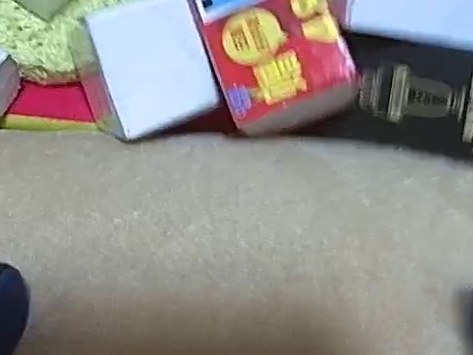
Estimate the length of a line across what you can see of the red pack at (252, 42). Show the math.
Actual size ~ 3.9 cm
Opposite edges: (211, 60), (328, 11)
Size in pixels = sqrt((328 - 211)**2 + (60 - 11)**2) = 127 px
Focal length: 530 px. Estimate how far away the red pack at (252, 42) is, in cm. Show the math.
Distance from the camera = focal length * actual size / size in pixels = 530 * 3.9 / 127 = 16.3 cm
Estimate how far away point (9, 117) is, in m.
0.187
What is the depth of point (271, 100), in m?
0.160
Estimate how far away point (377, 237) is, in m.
0.134
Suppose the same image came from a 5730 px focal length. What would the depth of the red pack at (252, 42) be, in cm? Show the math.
Distance from the camera = focal length * actual size / size in pixels = 5730 * 3.9 / 127 = 176.0 cm
